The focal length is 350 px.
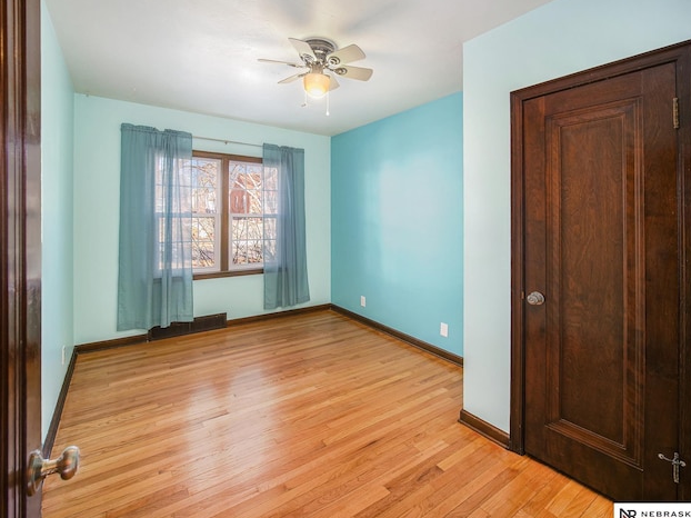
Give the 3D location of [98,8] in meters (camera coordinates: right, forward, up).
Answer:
(-1.47, 2.12, 1.49)

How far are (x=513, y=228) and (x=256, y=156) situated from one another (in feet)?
11.7

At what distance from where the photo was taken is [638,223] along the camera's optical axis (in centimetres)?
163

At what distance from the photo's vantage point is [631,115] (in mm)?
1638

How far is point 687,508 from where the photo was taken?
1500 millimetres

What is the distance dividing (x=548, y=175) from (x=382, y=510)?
6.37 feet

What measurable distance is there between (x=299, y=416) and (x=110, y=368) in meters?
2.04

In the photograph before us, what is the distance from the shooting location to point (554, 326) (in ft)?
6.44

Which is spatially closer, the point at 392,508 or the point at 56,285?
the point at 392,508

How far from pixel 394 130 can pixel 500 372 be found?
2952 mm

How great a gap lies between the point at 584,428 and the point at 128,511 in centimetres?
233

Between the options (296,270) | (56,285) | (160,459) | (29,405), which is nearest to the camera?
(29,405)

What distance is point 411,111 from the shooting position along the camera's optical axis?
12.7 feet

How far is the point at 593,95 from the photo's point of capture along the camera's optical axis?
1762 millimetres

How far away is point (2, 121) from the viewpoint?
1.84ft

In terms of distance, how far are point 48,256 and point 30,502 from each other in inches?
83.1

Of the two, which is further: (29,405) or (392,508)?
(392,508)

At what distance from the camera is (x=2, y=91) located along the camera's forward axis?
1.84 ft

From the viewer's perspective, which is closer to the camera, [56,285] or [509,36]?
[509,36]

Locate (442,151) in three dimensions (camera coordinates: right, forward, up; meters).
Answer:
(0.97, 3.53, 1.07)

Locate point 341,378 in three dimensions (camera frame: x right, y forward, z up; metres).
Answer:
(-0.03, 3.13, -1.06)

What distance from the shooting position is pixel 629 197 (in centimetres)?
166

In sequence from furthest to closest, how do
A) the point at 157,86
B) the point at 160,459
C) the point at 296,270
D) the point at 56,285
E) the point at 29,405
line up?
the point at 296,270
the point at 157,86
the point at 56,285
the point at 160,459
the point at 29,405
